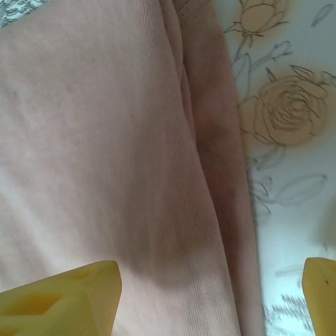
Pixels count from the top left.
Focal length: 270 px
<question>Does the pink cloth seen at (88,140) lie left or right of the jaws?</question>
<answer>left</answer>
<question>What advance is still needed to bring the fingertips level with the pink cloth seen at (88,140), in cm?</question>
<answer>4.4 cm</answer>
